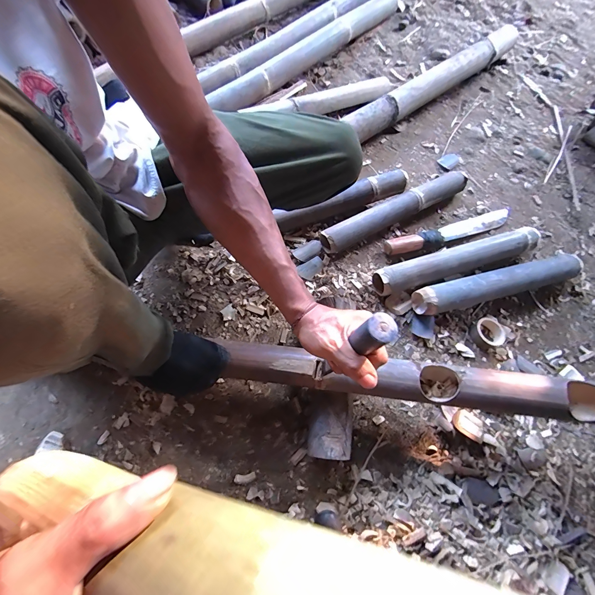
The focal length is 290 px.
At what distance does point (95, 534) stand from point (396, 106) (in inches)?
37.30

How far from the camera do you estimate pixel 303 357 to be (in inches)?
18.31

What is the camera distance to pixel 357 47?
3.113 feet

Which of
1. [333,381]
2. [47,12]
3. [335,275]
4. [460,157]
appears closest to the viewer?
[47,12]

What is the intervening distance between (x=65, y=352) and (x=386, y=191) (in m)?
0.668

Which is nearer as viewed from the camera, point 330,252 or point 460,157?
point 330,252

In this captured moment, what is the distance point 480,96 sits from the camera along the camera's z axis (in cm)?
90.0

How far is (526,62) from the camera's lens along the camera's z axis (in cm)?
96.4

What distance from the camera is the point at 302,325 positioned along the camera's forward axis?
32.0 centimetres

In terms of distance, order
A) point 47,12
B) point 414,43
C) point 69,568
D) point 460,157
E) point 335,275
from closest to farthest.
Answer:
1. point 69,568
2. point 47,12
3. point 335,275
4. point 460,157
5. point 414,43

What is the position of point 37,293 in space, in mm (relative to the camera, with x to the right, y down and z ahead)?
(-112, -2, 126)

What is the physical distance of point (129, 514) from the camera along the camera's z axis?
0.130 m

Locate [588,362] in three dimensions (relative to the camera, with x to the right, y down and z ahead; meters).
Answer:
(0.590, 0.131, 0.595)

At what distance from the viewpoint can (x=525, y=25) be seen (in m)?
1.030

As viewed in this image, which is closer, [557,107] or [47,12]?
[47,12]

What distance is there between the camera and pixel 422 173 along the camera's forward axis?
76.2cm

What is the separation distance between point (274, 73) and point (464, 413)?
939mm

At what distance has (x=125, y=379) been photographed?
1.744ft

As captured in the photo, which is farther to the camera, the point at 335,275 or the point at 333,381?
the point at 335,275

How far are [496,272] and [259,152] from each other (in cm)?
51.0

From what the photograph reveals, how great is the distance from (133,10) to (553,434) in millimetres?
799

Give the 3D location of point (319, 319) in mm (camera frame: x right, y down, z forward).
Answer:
(23, 23, 315)

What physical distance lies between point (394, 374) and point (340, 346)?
7.86 inches
